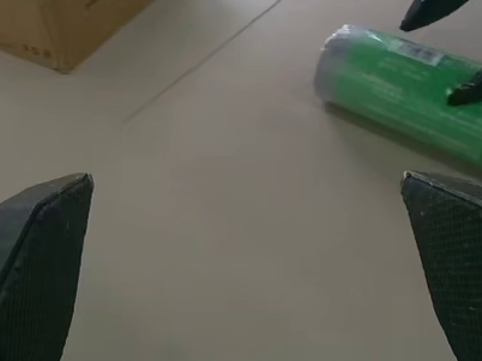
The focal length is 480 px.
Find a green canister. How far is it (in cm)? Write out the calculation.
Pixel: (389, 79)
Edge pixels: (425, 141), (461, 57)
Size in pixels = sqrt((461 - 425)**2 + (141 - 57)**2) = 91 px
Physical size ~ 5.3 cm
Depth = focal length * physical size / size in pixels = 480 * 5.3 / 91 = 28.0 cm
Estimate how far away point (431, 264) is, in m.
0.090
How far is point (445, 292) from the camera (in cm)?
8.4
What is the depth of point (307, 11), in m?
0.415
